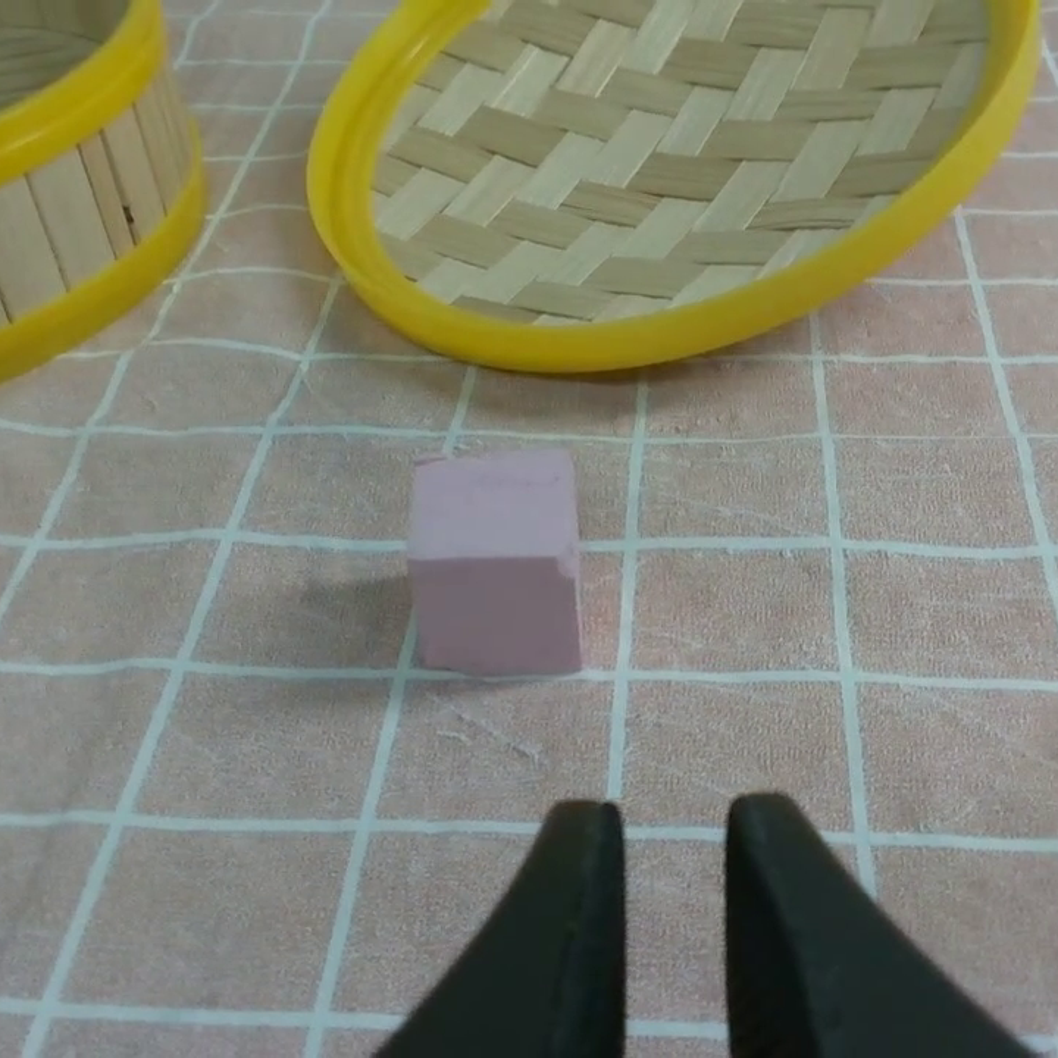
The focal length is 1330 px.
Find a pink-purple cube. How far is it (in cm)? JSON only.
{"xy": [491, 501], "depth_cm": 28.1}
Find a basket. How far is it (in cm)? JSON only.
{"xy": [622, 174], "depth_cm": 42.4}
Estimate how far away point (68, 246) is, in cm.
38.2
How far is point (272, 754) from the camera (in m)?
0.280
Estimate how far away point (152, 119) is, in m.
0.405
